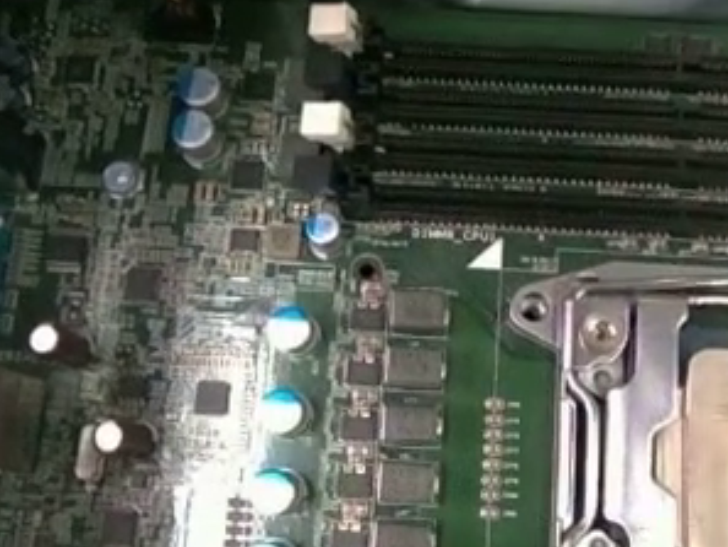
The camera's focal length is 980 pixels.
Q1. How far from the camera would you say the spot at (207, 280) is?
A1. about 191 millimeters

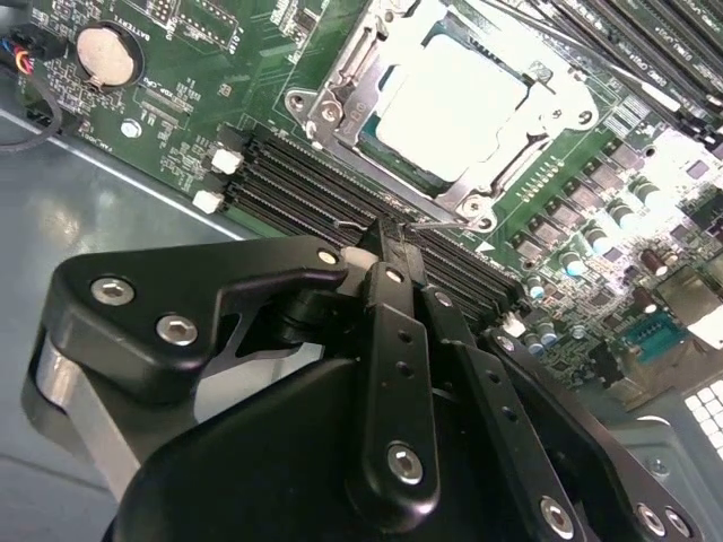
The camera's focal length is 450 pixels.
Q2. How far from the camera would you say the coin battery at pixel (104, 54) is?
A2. about 159 millimeters

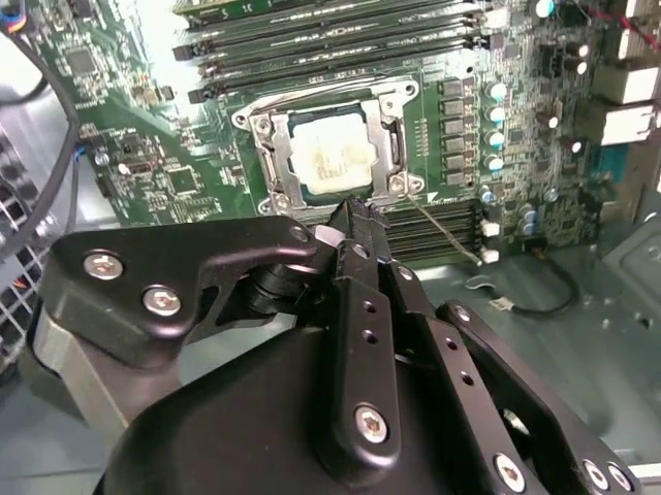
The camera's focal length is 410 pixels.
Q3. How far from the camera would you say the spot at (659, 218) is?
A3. about 206 millimeters

